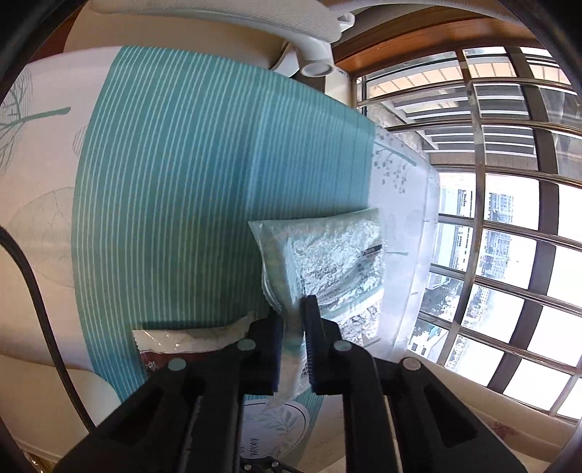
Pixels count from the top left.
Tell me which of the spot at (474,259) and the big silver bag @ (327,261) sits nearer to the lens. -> big silver bag @ (327,261)
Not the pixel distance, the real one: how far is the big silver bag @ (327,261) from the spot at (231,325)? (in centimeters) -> 8
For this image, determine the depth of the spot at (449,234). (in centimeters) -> 39
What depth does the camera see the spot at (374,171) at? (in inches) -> 7
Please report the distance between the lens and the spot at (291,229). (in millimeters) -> 127
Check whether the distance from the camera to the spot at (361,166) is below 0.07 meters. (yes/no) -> no
